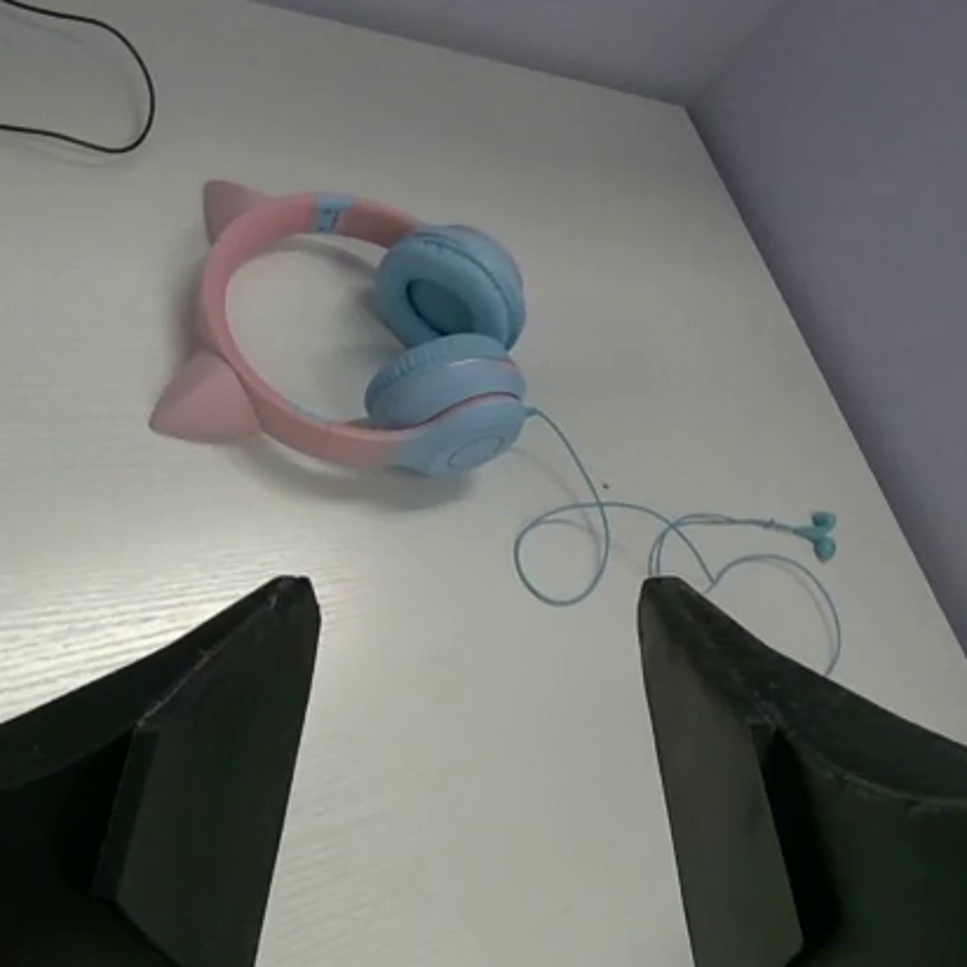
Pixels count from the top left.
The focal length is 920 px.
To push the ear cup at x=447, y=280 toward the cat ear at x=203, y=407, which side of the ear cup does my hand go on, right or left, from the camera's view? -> right
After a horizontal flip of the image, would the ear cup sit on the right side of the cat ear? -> no
